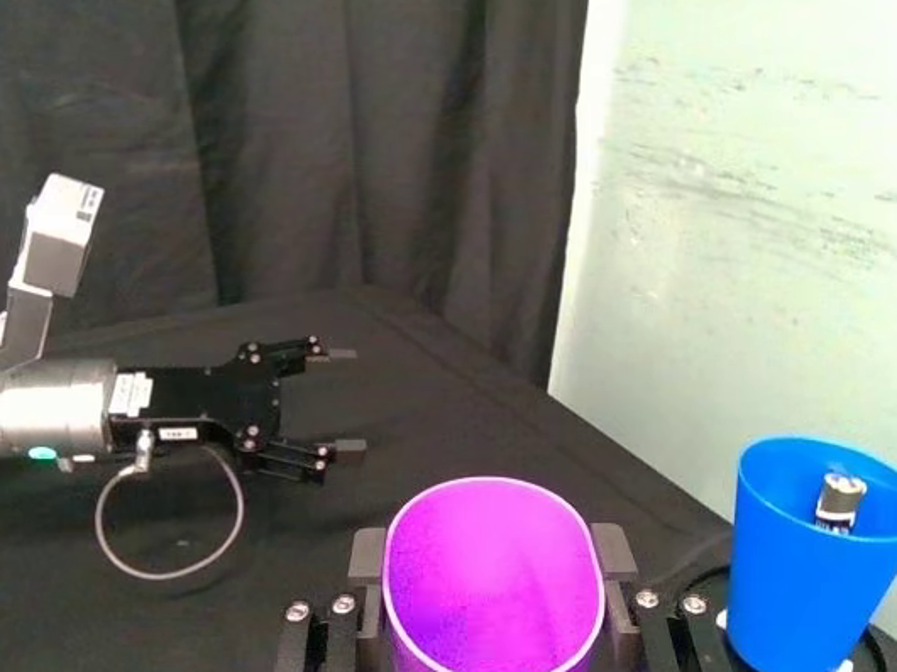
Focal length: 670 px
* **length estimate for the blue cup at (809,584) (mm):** 94
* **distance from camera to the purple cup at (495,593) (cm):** 17.3
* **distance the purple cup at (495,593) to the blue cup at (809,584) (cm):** 13.1
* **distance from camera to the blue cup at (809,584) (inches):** 9.1
